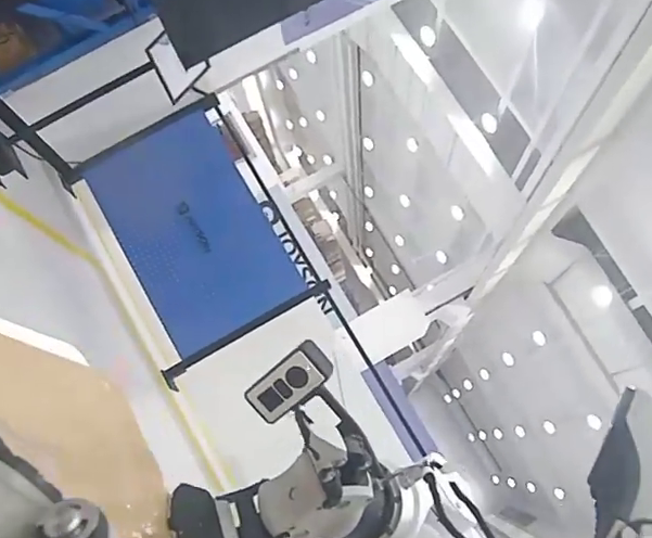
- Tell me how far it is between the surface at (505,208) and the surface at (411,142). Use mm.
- 1397mm
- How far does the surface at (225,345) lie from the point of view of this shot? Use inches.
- 121.9in
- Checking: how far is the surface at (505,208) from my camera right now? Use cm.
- 588.4cm
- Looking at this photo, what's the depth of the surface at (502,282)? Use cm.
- 708.9cm
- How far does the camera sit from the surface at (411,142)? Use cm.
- 648.5cm
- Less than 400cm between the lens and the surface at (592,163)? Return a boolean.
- false
